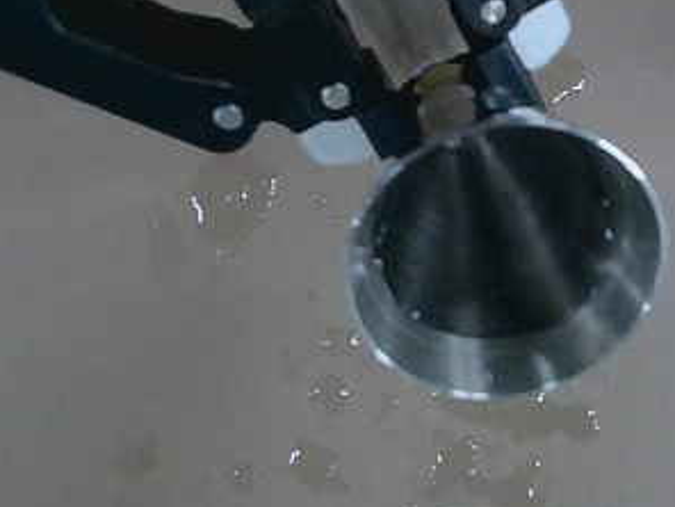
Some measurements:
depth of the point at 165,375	37.3 cm.
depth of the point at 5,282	36.3 cm.
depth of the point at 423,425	38.0 cm.
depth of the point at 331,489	38.5 cm.
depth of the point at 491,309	16.8 cm.
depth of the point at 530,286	16.7 cm.
